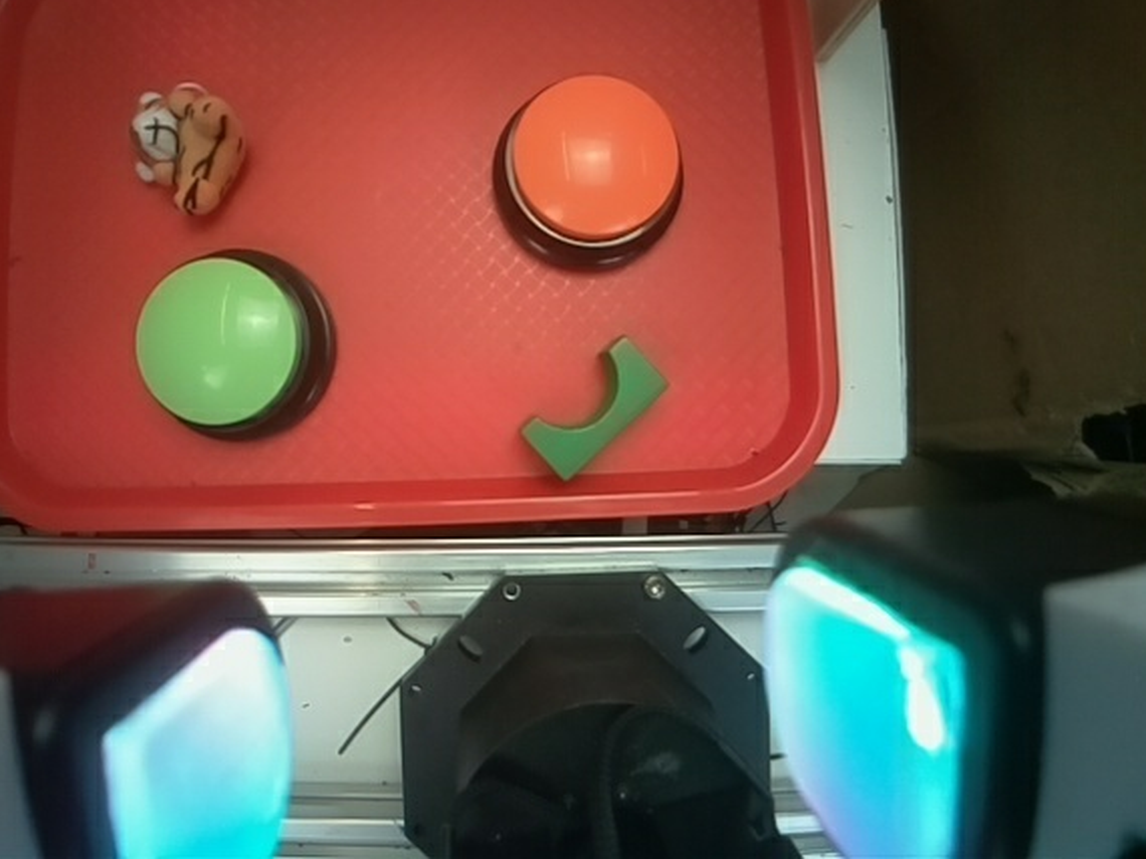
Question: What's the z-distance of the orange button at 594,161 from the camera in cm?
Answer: 28.2

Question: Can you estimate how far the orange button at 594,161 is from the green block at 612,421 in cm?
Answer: 11.2

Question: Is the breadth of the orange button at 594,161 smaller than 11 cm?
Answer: Yes

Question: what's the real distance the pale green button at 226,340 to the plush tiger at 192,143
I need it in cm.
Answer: 9.0

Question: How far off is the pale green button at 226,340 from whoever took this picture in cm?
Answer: 27.2

